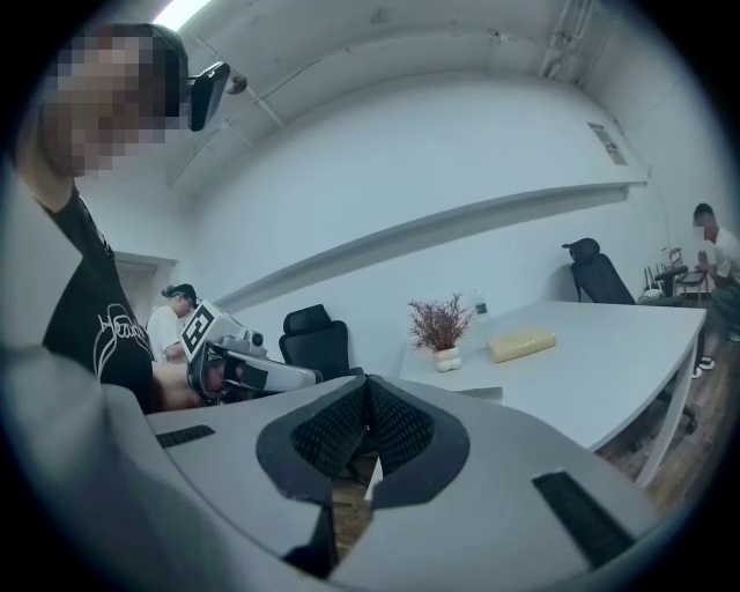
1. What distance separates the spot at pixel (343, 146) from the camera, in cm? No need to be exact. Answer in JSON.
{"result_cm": 118}
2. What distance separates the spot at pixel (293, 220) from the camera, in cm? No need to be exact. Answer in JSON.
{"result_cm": 127}
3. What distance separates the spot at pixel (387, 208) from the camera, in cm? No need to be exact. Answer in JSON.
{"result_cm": 108}
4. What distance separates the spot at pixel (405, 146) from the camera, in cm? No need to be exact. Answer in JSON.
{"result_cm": 106}
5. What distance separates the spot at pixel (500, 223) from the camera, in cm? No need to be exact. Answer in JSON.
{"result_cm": 103}
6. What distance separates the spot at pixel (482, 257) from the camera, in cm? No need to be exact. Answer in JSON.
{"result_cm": 107}
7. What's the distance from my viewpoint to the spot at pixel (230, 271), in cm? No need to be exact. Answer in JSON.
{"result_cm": 146}
